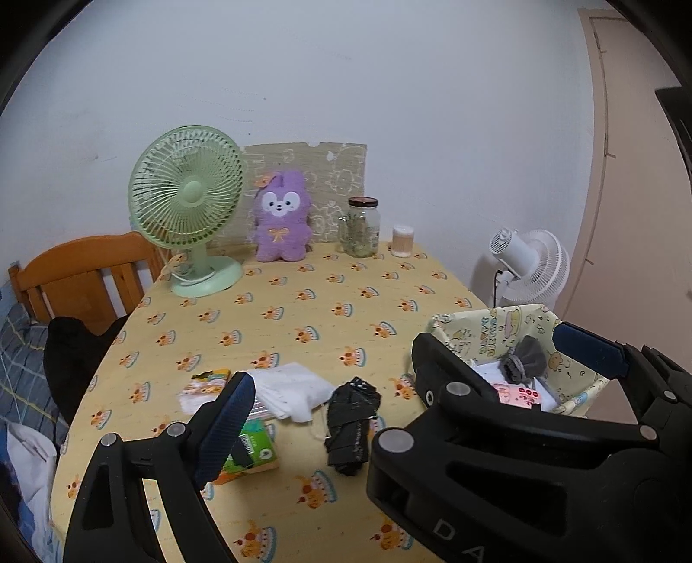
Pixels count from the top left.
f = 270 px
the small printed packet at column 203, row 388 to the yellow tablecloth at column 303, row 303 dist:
10 in
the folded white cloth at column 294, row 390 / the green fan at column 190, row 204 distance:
13 in
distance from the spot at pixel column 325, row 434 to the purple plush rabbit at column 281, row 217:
19 in
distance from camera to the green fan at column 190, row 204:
14 in
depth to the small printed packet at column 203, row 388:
9 in
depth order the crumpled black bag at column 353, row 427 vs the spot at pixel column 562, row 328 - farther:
The crumpled black bag at column 353, row 427
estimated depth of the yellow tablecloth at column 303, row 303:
18 in
